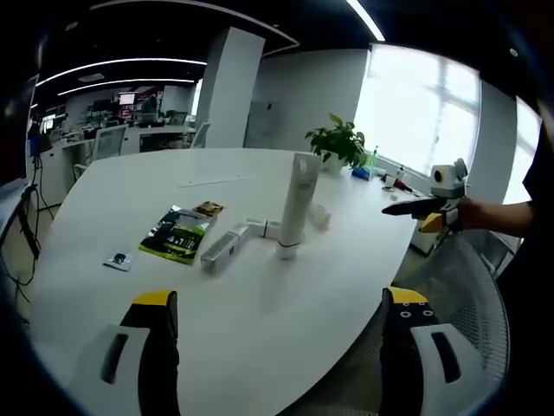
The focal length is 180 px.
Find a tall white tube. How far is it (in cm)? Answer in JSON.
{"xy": [306, 165], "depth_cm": 25.4}
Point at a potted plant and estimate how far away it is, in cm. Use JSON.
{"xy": [339, 145], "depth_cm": 98.4}
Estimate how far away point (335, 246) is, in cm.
39.4
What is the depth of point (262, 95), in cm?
335.8
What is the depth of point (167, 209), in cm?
38.7
